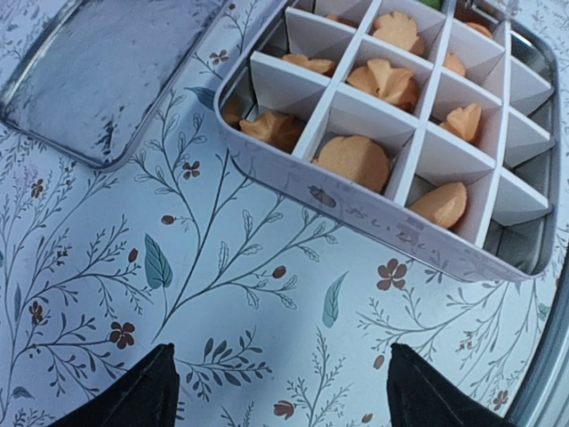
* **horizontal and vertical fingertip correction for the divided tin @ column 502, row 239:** 5.6 inches to the right, then 0.0 inches up.
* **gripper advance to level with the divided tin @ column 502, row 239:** 2.9 inches.
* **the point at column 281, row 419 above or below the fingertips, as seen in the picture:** Below.
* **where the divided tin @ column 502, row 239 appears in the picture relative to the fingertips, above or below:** Above.
